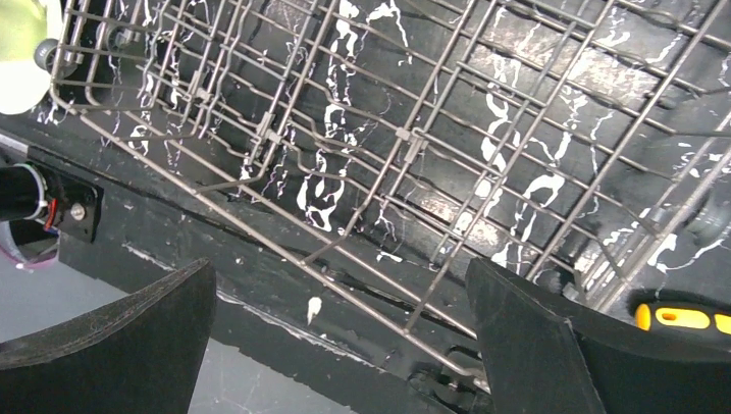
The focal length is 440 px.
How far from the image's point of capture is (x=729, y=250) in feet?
0.999

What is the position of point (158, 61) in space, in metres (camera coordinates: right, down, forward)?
(-0.207, -0.145, 0.431)

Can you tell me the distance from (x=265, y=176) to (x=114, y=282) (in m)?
0.244

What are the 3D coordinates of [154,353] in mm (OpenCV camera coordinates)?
(-48, 33, 98)

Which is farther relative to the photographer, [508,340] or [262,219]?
[262,219]

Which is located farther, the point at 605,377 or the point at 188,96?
the point at 188,96

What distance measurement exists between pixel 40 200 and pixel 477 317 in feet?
1.763

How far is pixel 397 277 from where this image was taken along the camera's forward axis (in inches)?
15.25

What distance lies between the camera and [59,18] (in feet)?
1.374

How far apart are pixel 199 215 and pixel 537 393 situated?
0.416 meters

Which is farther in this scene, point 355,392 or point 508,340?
point 355,392

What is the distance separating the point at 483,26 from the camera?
32.4cm

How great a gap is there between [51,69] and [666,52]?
467 millimetres

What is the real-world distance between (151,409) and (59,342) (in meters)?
0.031

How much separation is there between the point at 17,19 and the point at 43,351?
1.581ft

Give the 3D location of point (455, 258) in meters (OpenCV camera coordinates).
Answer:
(0.073, 0.042, 0.366)

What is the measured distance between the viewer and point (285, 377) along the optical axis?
0.441 metres

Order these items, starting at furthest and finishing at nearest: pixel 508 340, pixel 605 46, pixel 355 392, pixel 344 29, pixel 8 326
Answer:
pixel 8 326 > pixel 355 392 > pixel 344 29 > pixel 605 46 > pixel 508 340

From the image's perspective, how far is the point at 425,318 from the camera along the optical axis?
1.270ft

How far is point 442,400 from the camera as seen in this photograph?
0.388 m

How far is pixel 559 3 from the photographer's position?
0.312 meters

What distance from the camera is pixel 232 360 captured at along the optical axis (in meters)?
0.460

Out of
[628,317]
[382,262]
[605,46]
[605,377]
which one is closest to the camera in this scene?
[605,377]
